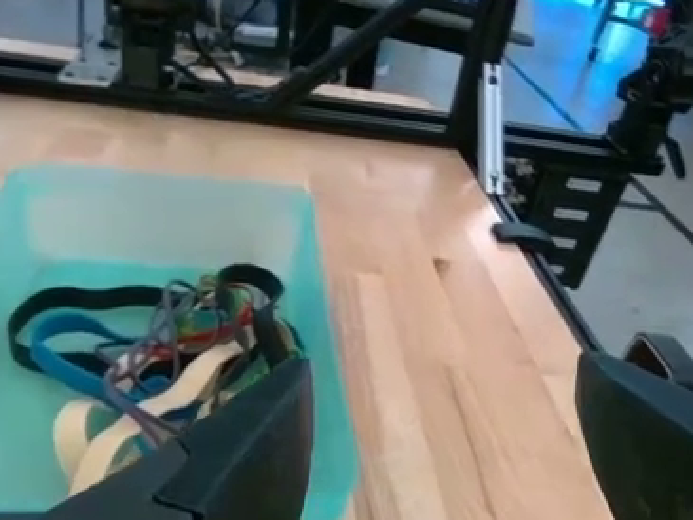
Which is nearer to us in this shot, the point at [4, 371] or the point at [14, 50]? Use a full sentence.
Between the point at [4, 371] and the point at [14, 50], the lens is nearest to the point at [4, 371].
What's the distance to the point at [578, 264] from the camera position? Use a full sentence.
The z-distance from the camera to the point at [578, 264] is 824 mm.
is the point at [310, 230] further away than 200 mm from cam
yes
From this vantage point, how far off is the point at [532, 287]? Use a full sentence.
The range from the camera to the point at [532, 287] is 495 mm.
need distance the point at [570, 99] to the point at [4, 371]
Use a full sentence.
Measured point to point, the point at [570, 99] and the point at [4, 371] are 3969 mm apart.
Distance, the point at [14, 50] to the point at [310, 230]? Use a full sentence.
The distance separating the point at [14, 50] and the point at [310, 230] is roughly 514 mm.
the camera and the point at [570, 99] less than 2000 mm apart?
no
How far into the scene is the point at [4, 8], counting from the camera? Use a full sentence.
The estimated depth of the point at [4, 8] from the camera is 3617 mm.
